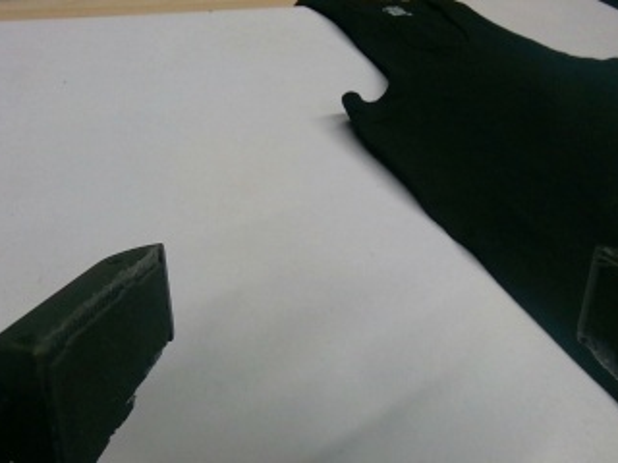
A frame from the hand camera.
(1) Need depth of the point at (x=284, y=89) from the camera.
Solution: around 304 millimeters
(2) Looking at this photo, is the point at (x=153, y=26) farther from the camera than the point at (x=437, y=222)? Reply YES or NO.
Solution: YES
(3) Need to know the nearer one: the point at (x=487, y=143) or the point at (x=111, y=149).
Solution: the point at (x=111, y=149)
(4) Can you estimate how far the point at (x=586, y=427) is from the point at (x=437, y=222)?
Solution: around 115 millimeters
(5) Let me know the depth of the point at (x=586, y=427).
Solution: around 158 millimeters
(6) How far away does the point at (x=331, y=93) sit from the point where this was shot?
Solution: around 310 millimeters
